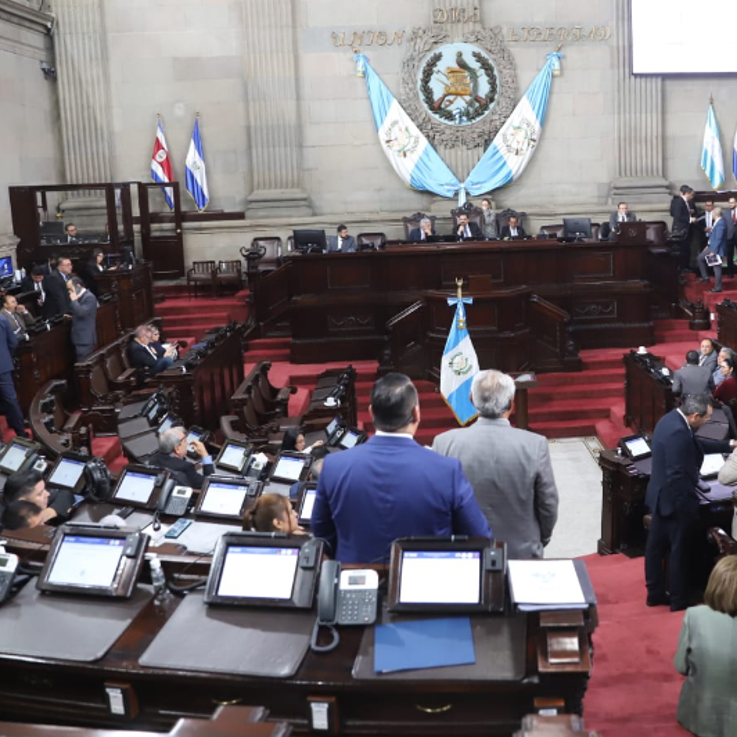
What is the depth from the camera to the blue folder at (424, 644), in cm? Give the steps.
Opposite edges: (373, 649), (473, 638)
Real span across the line of sight ≈ 31.7 cm
Span in pixels = √((473 - 373)² + (649 - 638)²) = 101 px
Focal length ≈ 910 px
Depth = focal length · real span / span in pixels = 910 · 31.7 / 101 = 285.6 cm
